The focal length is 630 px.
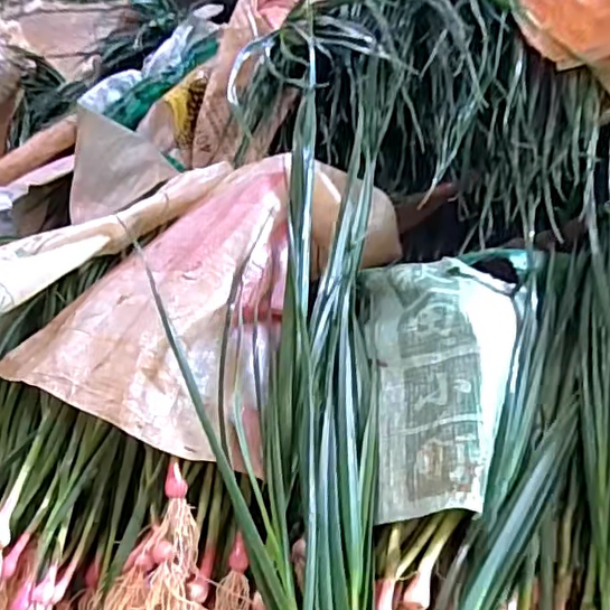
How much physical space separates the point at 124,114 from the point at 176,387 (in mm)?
636

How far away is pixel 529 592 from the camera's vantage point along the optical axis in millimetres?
455

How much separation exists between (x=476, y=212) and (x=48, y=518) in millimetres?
522

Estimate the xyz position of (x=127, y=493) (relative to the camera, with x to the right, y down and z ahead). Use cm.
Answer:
(-13.4, 14.2, 45.1)

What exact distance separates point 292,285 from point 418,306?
0.105 metres

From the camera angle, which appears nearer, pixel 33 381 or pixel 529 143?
pixel 33 381

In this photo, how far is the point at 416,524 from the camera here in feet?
1.456

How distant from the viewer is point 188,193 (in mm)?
671

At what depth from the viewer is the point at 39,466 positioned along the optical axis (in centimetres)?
44.5

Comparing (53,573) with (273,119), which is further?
(273,119)

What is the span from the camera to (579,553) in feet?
1.587

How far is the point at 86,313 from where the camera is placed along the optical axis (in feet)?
1.733

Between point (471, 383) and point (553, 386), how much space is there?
0.106m

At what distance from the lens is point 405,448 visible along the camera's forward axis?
18.30 inches

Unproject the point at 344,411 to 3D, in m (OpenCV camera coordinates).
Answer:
(0.029, 0.082, 0.486)

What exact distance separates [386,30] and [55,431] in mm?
623

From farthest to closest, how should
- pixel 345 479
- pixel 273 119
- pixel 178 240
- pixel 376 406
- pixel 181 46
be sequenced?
pixel 181 46
pixel 273 119
pixel 178 240
pixel 376 406
pixel 345 479

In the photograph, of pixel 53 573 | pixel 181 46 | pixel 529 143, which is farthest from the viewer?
pixel 181 46

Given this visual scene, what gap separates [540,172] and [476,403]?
0.971ft

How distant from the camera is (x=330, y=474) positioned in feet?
1.459

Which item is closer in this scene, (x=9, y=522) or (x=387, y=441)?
(x=9, y=522)

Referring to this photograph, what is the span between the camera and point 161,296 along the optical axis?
49.7 cm

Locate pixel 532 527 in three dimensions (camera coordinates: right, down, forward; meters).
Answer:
(0.160, 0.161, 0.467)
